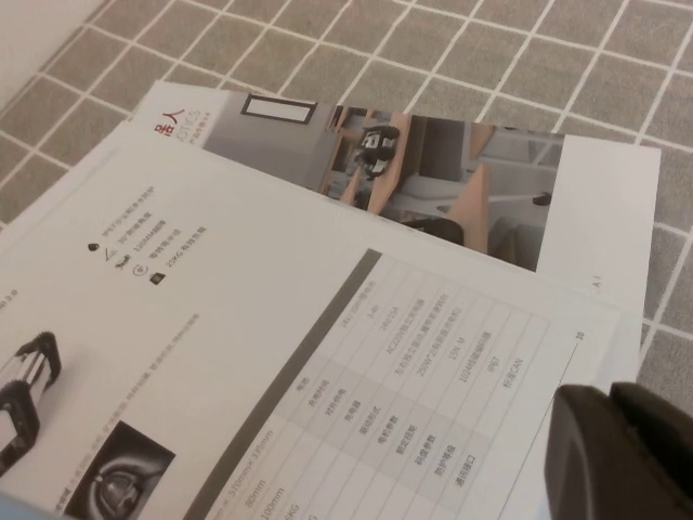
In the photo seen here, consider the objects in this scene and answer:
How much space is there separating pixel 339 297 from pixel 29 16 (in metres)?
0.295

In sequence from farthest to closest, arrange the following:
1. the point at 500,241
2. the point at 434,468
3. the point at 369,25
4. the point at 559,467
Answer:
the point at 369,25 → the point at 500,241 → the point at 434,468 → the point at 559,467

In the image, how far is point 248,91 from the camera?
0.400 m

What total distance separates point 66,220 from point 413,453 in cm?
21.7

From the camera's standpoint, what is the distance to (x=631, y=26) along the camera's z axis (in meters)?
0.373

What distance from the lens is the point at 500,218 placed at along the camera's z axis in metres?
0.316

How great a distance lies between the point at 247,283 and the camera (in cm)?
30.5

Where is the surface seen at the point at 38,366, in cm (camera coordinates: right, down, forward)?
(-13.5, 4.4, 29.3)

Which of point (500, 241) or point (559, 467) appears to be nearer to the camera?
point (559, 467)

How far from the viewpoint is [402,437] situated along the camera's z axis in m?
0.252

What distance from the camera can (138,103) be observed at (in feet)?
1.339

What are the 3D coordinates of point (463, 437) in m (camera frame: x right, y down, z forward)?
(0.046, 0.064, 0.249)

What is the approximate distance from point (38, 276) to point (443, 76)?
0.243 meters

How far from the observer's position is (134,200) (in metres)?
0.347

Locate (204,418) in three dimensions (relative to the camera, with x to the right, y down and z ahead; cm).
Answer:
(-5.6, 6.1, 26.7)

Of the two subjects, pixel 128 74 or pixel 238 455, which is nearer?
pixel 238 455

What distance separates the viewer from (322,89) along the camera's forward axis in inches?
15.37

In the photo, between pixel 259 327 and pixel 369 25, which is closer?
pixel 259 327

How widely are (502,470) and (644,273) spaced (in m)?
0.116

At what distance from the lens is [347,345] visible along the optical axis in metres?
0.279

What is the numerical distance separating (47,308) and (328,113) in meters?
0.180

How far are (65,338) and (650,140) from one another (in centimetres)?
29.9

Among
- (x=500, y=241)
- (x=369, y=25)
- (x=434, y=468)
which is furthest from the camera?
(x=369, y=25)
